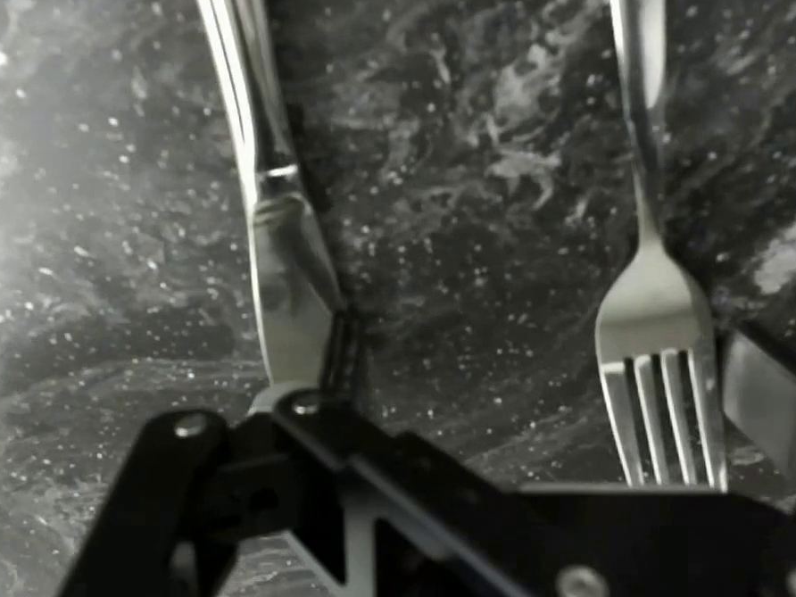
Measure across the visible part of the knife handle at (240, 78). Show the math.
Actual size ≈ 1.1 cm
Opposite edges: (219, 84), (276, 70)
Size in pixels = √((276 − 219)² + (84 − 70)²) = 59 px
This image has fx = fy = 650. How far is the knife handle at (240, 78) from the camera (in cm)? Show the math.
Depth = focal length × actual size ÷ size in pixels = 650 × 1.1 ÷ 59 = 12.1 cm
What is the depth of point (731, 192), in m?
0.137
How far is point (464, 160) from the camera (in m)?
0.137
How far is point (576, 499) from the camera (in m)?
0.095
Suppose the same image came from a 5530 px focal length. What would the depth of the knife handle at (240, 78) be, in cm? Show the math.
Depth = focal length × actual size ÷ size in pixels = 5530 × 1.1 ÷ 59 = 103.1 cm
